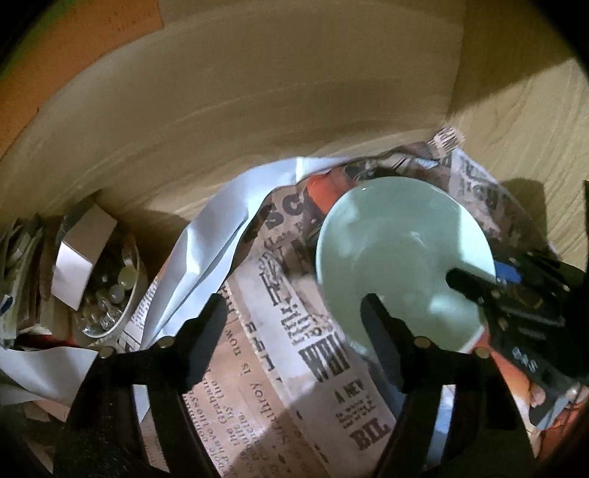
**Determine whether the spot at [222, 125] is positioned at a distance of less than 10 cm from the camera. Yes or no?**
no

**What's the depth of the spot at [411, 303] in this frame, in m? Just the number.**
0.158

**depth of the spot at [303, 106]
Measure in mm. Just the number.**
175

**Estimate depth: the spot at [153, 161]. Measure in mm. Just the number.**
156

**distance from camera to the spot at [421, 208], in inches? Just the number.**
6.7

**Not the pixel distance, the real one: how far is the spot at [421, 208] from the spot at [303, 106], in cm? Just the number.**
13.4

